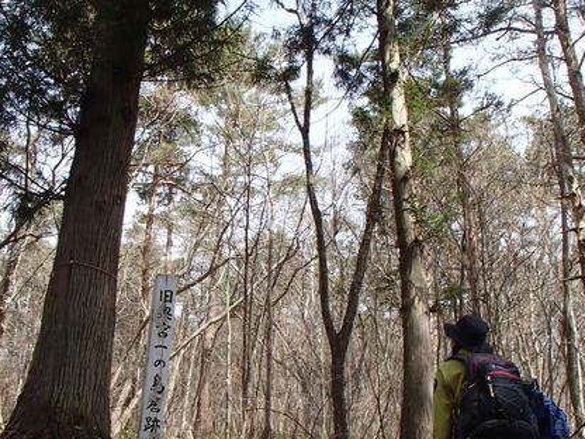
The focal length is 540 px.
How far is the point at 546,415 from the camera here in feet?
9.85

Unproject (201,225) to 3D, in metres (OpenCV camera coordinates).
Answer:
(-2.02, 0.14, 11.97)

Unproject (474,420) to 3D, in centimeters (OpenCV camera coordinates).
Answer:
(93, 103, 283)

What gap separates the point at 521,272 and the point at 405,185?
10216 mm

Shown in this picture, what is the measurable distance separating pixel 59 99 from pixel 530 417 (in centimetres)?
452

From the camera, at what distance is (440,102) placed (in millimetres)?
8444

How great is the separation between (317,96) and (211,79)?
7701 mm

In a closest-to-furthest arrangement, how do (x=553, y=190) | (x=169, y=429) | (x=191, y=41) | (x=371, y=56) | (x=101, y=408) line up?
(x=101, y=408) → (x=191, y=41) → (x=371, y=56) → (x=553, y=190) → (x=169, y=429)

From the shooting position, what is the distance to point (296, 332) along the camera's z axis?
60.6 ft

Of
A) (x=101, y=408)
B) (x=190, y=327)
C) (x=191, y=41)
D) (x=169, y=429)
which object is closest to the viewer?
(x=101, y=408)

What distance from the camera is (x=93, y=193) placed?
4710mm

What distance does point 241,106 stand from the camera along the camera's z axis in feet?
36.7

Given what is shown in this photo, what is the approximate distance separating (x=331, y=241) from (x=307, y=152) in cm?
433

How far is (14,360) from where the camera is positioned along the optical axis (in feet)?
77.2

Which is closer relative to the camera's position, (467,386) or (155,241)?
(467,386)

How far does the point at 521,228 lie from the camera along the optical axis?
13066 millimetres

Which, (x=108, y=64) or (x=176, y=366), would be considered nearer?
(x=108, y=64)

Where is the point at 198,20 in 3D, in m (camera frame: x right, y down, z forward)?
(-0.90, -1.90, 5.17)

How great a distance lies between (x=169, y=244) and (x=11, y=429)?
11.5 meters

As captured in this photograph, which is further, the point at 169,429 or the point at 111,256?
the point at 169,429

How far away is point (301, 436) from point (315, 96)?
7938mm

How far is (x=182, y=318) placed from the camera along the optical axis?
1521 cm

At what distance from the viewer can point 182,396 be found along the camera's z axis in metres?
16.2
